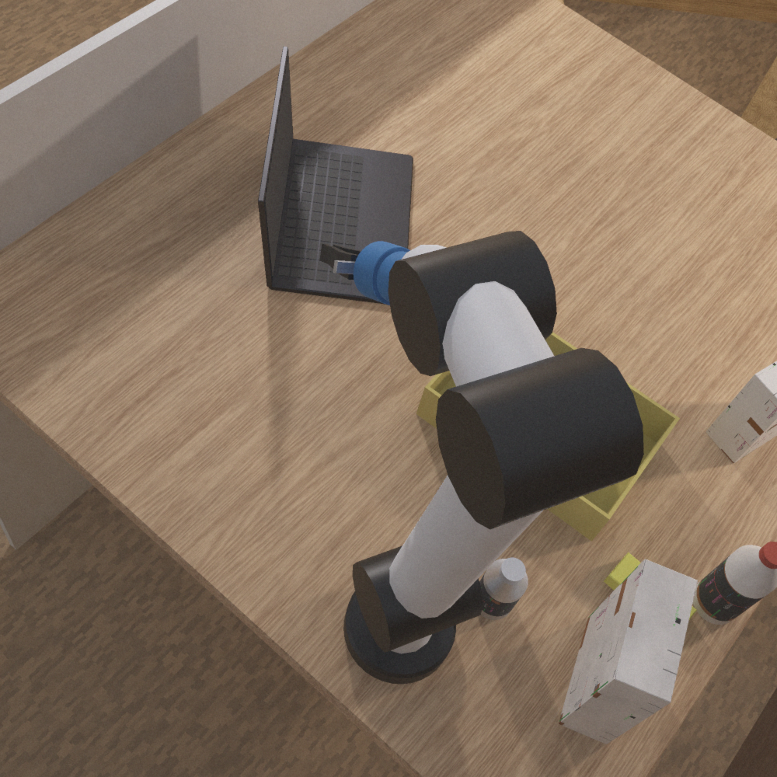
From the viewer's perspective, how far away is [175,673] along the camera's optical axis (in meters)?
2.06

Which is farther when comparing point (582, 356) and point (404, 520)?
point (404, 520)

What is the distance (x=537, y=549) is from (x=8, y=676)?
1.22 m

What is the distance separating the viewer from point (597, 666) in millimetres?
1146

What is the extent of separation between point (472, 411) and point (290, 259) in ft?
2.90

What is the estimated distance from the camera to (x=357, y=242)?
1.56 metres

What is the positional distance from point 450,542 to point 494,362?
0.645 ft

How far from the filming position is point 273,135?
139.9cm

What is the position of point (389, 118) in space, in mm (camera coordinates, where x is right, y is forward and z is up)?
(2, 1724, 464)

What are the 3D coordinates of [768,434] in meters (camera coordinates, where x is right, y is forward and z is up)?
(0.543, 1.430, -0.066)

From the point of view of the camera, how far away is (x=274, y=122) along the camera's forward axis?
1.41 m

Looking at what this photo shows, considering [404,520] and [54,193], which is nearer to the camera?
[404,520]

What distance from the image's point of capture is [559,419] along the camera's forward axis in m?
0.69

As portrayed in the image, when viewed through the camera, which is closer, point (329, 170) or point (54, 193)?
point (54, 193)

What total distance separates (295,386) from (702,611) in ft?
2.07

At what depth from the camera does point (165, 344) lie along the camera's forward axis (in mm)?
1431

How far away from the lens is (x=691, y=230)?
66.38 inches

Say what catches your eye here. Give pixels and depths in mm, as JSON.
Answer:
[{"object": "box", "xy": [629, 653], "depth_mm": 1068}, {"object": "laptop", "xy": [325, 203], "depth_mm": 1589}]
